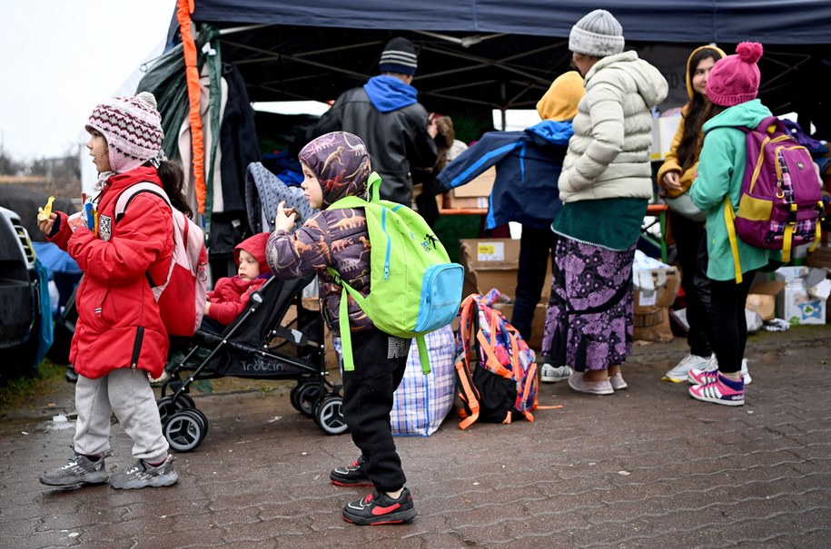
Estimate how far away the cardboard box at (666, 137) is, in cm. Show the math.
Edges: (667, 116), (661, 160)
Real span ~ 37.1 cm
Apparent span = sqrt((667 - 661)**2 + (160 - 116)**2) = 44 px
Focal length ~ 880 px
Distance from the camera = focal length * real span / apparent span = 880 * 37.1 / 44 = 742.0 cm
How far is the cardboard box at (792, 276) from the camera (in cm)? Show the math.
Edges: (775, 273), (808, 273)
Real span ~ 30.5 cm
Apparent span = 808 - 775 = 33 px
Distance from the camera = focal length * real span / apparent span = 880 * 30.5 / 33 = 813.3 cm
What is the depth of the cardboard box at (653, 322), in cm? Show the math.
Edges: (633, 335), (673, 335)
Real span ~ 32.5 cm
Apparent span = 673 - 633 = 40 px
Distance from the camera = focal length * real span / apparent span = 880 * 32.5 / 40 = 715.0 cm
